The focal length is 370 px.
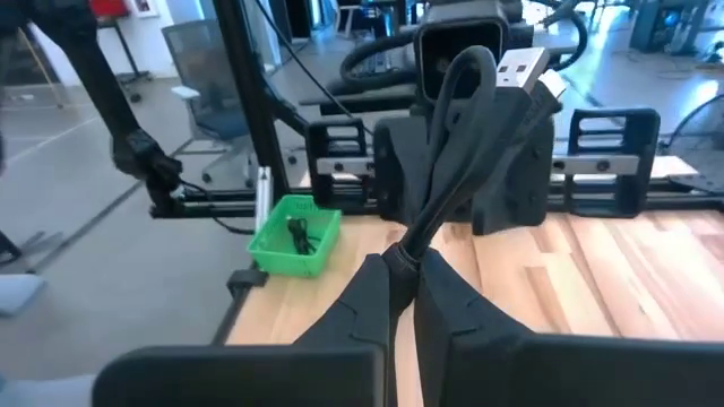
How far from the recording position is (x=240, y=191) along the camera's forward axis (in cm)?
74.5

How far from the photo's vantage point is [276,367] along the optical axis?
0.114 feet

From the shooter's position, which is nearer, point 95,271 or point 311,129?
point 311,129

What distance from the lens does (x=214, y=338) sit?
478 mm

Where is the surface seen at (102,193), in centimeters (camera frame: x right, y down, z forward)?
(-186.8, -8.8, 264.6)

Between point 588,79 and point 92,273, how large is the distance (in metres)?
4.377

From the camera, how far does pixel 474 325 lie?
0.065 m

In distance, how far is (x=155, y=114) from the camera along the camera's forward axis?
4090 millimetres

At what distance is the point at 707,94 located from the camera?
9.910 ft

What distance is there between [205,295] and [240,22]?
57.13 inches

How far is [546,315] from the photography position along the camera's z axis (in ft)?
1.491

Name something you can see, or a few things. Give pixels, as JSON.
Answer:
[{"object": "bend", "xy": [453, 79]}, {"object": "black cable", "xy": [410, 251]}]

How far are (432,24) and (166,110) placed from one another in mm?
4683

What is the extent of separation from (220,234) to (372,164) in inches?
79.46

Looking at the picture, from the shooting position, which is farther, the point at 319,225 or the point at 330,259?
the point at 319,225

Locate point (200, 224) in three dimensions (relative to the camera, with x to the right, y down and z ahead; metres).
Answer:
(-0.941, 0.110, 2.176)

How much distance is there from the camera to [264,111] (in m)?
0.578

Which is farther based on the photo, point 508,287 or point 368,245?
point 368,245
